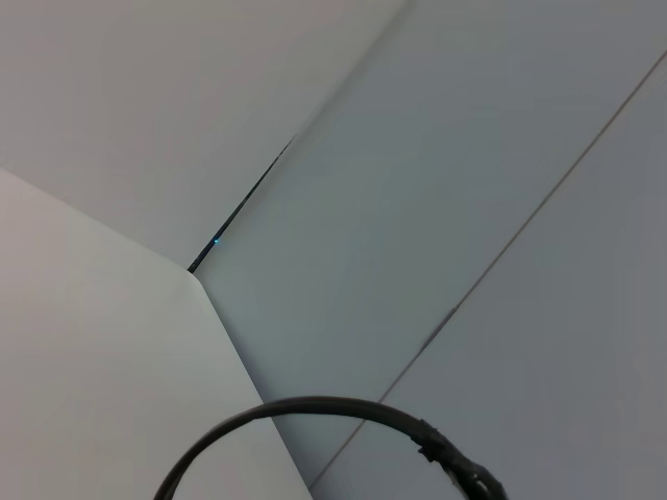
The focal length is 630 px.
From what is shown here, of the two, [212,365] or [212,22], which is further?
[212,22]

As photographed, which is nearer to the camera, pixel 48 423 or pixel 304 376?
pixel 48 423

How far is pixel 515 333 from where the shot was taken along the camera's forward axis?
19.33 inches

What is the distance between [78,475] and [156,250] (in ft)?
1.611

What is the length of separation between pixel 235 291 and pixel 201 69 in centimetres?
26.9

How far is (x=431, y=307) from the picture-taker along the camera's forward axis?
0.560 metres

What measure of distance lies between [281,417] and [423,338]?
6.98 inches

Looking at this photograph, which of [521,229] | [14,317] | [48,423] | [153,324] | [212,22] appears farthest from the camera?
[212,22]

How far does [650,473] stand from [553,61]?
37.5 centimetres

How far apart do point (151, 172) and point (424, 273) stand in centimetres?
38.2

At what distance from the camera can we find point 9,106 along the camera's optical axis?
677mm

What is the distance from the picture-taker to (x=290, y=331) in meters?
0.681

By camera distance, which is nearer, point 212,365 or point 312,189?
point 212,365

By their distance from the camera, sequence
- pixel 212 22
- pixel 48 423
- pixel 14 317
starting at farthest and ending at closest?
pixel 212 22
pixel 14 317
pixel 48 423

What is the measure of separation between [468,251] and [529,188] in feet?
0.247

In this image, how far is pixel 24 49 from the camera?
658mm

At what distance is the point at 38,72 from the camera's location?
673mm

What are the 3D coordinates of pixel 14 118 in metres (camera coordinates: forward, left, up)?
(0.684, 0.351, 0.143)

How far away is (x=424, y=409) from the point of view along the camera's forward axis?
51.8 centimetres

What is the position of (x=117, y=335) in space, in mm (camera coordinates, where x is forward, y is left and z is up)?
(545, 192, -73)

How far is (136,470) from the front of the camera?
402 mm

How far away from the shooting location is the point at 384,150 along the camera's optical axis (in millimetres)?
710

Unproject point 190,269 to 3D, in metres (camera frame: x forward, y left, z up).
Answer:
(0.863, 0.205, -0.024)
